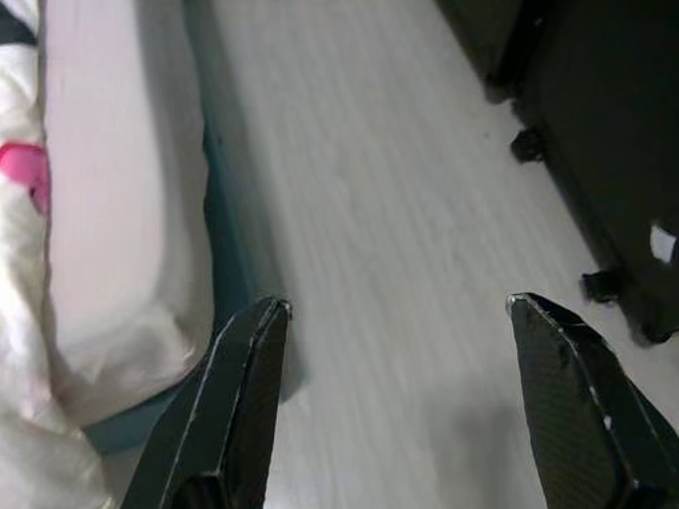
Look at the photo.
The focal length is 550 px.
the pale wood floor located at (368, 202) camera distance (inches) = 35
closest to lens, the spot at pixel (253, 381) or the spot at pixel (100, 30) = spot at pixel (253, 381)
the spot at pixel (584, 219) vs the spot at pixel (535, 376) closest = spot at pixel (535, 376)
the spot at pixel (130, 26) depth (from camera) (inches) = 22
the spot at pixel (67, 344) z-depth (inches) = 17
